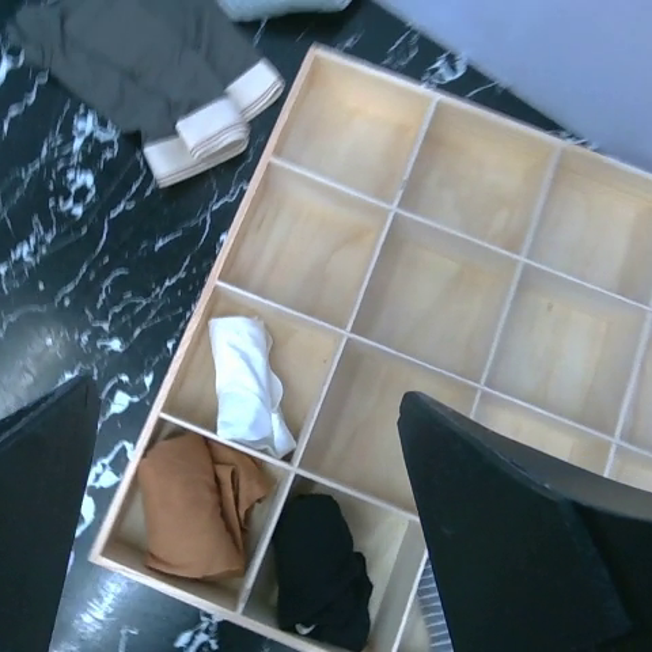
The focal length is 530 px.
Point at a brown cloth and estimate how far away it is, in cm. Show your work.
Pixel: (200, 485)
Endpoints: (141, 490), (246, 525)
Size in pixels = sqrt((246 - 141)**2 + (525 - 490)**2) = 111 px
Physical size ~ 8.2 cm
Depth = focal length * physical size / size in pixels = 530 * 8.2 / 111 = 39.2 cm
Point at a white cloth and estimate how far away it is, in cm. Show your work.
Pixel: (249, 387)
Endpoints: (247, 318), (256, 448)
Size in pixels = sqrt((256 - 247)**2 + (448 - 318)**2) = 130 px
Physical size ~ 10.2 cm
Depth = focal length * physical size / size in pixels = 530 * 10.2 / 130 = 41.6 cm
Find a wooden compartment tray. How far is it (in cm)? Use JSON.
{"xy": [424, 243], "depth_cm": 45.6}
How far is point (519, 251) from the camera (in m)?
0.46
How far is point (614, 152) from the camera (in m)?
0.49
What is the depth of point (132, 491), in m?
0.40
